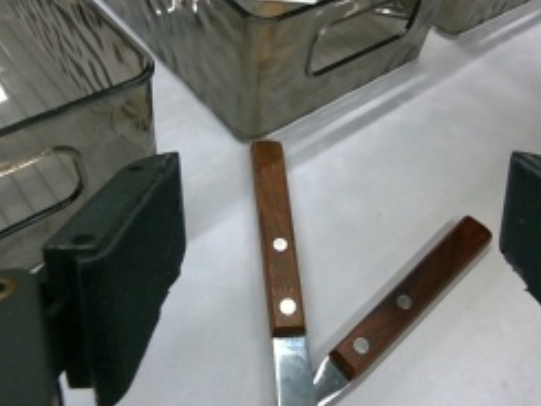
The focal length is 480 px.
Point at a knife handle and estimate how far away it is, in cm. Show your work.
Position in the image: (367, 343)
Edge pixels: (399, 285), (424, 310)
Size in pixels = √((424 - 399)² + (310 - 285)²) = 35 px
Physical size ≈ 1.4 cm
Distance from the camera = focal length · physical size / size in pixels = 480 · 1.4 / 35 = 19.2 cm
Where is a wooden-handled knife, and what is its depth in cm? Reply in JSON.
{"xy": [270, 173], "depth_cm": 22.7}
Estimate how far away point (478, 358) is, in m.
0.19
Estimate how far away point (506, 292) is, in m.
0.21
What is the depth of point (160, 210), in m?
0.08
